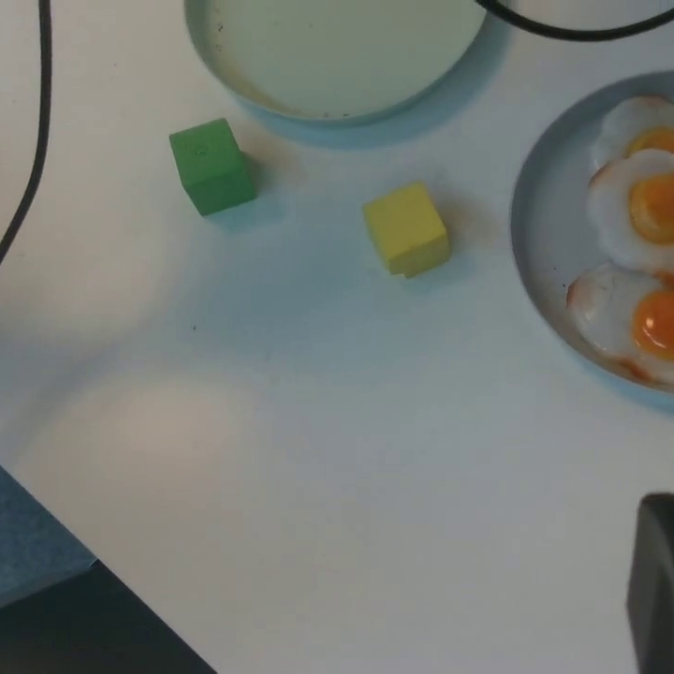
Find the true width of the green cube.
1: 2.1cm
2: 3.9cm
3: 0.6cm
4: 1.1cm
2: 3.9cm
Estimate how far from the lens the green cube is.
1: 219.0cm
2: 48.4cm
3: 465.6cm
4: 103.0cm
2: 48.4cm
